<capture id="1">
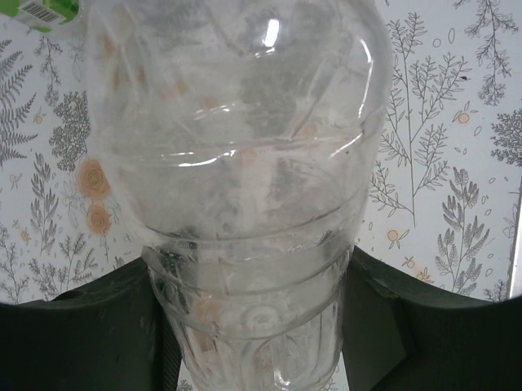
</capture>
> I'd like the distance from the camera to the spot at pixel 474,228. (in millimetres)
Close to 252 millimeters.
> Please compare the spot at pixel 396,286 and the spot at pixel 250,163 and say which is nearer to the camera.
The closer one is the spot at pixel 396,286.
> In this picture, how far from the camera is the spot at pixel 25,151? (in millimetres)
343 millimeters, roughly.
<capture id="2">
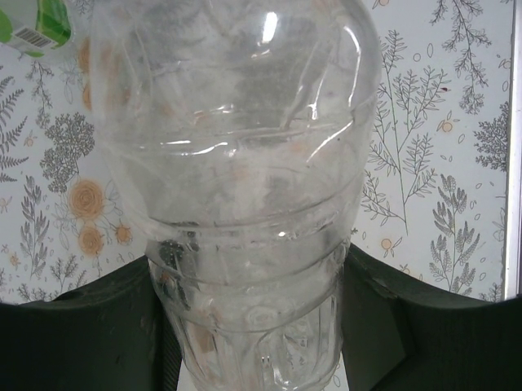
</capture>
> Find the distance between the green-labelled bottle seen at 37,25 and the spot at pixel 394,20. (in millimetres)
The distance is about 300 millimeters.
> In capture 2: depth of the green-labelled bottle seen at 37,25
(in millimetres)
266 millimeters from the camera.
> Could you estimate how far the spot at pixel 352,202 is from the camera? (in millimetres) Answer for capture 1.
It's roughly 272 millimeters from the lens.
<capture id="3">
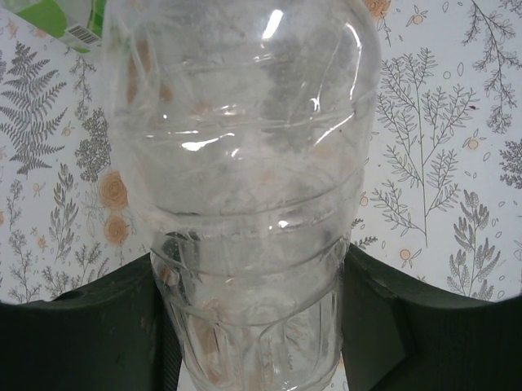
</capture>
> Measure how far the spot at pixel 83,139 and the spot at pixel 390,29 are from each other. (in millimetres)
Just about 328 millimeters.
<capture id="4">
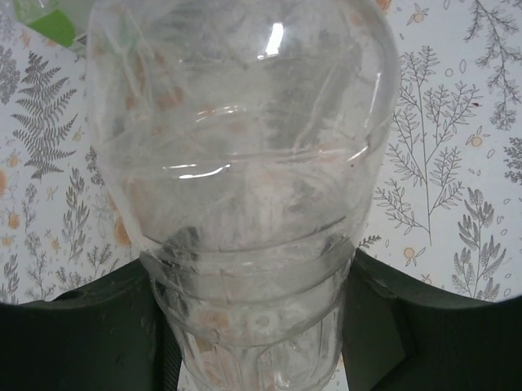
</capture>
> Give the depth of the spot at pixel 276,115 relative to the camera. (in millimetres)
I'd say 302 millimeters.
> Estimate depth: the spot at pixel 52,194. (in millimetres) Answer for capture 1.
339 millimeters.
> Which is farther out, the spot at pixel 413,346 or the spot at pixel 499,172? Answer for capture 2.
The spot at pixel 499,172 is further.
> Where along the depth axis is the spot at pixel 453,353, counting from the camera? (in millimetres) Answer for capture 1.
It's 53 millimeters away.
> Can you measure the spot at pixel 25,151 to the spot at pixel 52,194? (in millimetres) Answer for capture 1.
I'd say 58 millimeters.
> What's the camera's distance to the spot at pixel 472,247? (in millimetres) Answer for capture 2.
256 millimeters.
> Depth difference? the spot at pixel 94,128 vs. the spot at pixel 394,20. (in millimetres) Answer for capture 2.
Approximately 57 millimeters.
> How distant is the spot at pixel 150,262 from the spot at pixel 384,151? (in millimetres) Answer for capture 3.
My estimate is 236 millimeters.
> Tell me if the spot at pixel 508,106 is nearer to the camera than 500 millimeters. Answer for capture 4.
yes
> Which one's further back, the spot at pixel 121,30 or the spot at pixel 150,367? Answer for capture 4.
The spot at pixel 121,30.
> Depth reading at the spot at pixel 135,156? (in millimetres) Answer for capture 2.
Somewhere near 310 millimeters.
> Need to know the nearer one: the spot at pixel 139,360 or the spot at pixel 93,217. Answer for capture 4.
Closer: the spot at pixel 139,360
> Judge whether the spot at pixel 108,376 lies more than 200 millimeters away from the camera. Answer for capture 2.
no
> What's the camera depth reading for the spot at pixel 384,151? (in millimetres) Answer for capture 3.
Its depth is about 279 millimeters.
